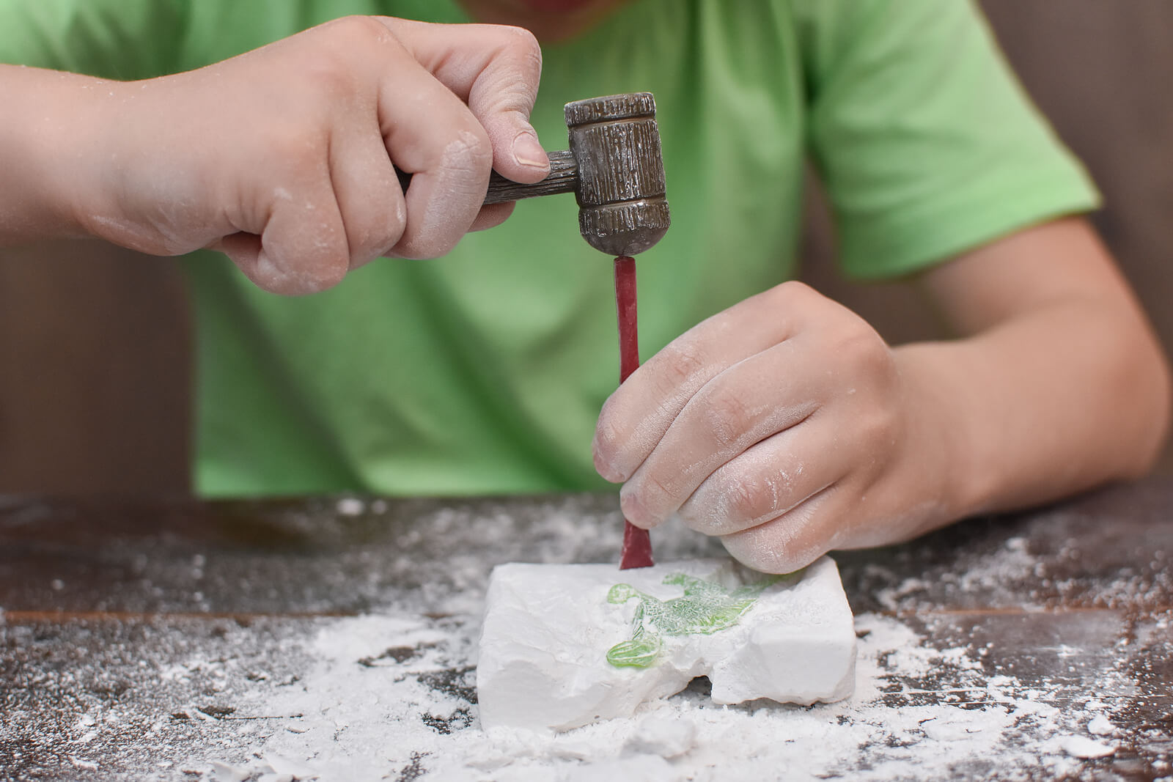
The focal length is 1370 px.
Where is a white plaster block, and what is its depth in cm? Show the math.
Position in the image: (586, 624)
Opposite edges: (480, 652), (853, 627)
Span in the image = sqrt((853 - 480)**2 + (652 - 627)**2) = 374 px
Physical span ~ 9.9 cm
Depth = focal length * physical span / span in the image = 1370 * 9.9 / 374 = 36.3 cm
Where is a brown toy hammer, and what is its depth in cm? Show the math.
Position in the image: (604, 172)
Opposite edges: (405, 189), (663, 166)
Span in the image = sqrt((663 - 405)**2 + (189 - 166)**2) = 259 px
Physical span ~ 7.0 cm
Depth = focal length * physical span / span in the image = 1370 * 7.0 / 259 = 37.0 cm
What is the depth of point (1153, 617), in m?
0.401
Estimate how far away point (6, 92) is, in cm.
38.2
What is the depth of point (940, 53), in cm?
56.1
